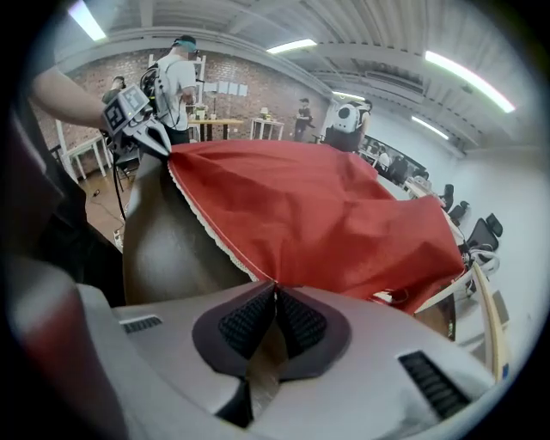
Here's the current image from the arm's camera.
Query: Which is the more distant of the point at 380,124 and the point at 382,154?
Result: The point at 380,124
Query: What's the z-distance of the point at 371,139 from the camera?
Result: 402 cm
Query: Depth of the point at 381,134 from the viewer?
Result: 365 cm
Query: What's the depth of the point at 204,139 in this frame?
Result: 191 cm
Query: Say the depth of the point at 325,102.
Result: 441 cm
